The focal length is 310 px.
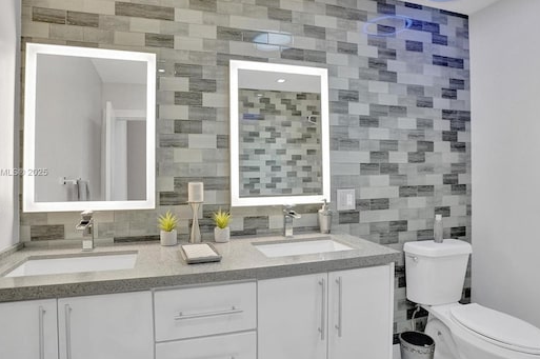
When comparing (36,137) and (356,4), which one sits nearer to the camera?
(36,137)

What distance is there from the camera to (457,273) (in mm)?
2156

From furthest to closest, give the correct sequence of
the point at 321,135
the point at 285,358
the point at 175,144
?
the point at 321,135, the point at 175,144, the point at 285,358

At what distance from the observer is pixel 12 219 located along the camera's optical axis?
4.67ft

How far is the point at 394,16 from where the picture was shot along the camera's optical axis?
223 cm

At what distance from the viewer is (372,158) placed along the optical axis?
2181 mm

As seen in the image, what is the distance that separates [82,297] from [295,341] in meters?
0.88

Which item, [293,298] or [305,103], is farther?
[305,103]

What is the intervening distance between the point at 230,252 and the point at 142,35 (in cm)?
128

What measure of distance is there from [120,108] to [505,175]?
2.55 m

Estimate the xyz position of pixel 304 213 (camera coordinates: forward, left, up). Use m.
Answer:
(2.02, -0.22, -0.22)

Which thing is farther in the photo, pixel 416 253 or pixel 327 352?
pixel 416 253

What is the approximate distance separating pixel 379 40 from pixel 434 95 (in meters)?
0.60

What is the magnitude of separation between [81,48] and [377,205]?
6.74ft

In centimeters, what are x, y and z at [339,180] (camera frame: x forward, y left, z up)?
(209, -45, -1)

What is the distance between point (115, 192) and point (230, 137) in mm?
713

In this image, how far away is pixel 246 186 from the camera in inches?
73.8

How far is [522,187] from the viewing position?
2160mm

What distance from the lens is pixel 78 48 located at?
5.12 feet

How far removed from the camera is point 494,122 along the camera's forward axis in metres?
2.33

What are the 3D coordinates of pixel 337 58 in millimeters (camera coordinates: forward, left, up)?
(2076, -443, 808)

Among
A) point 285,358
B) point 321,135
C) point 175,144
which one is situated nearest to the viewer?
point 285,358

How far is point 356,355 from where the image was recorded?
149 cm
